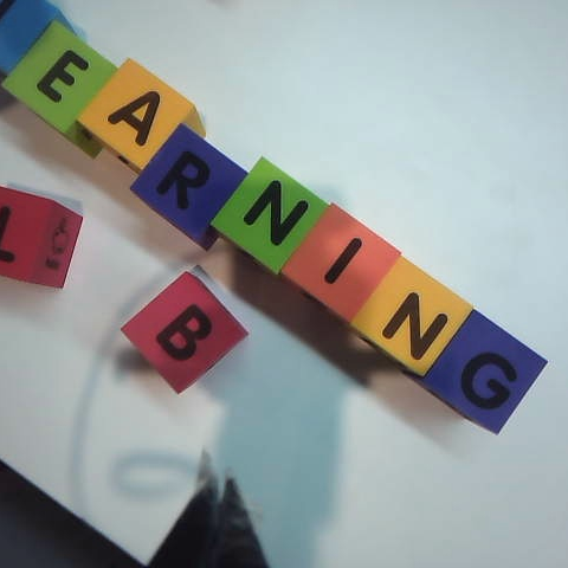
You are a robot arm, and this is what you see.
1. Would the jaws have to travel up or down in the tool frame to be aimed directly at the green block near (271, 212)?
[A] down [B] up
A
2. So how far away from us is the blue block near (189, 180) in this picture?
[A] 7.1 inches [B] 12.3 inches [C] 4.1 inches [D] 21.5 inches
B
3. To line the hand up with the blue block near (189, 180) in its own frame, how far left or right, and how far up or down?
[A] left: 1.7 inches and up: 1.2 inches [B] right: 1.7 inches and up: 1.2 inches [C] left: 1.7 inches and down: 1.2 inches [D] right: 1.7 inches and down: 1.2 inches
C
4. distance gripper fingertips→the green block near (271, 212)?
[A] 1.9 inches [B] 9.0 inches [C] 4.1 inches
B
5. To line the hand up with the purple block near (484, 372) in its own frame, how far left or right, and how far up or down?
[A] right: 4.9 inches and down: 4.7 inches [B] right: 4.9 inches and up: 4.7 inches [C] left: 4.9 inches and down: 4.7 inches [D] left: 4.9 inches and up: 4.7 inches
A
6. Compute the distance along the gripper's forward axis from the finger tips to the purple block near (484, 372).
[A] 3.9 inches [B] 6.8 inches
B
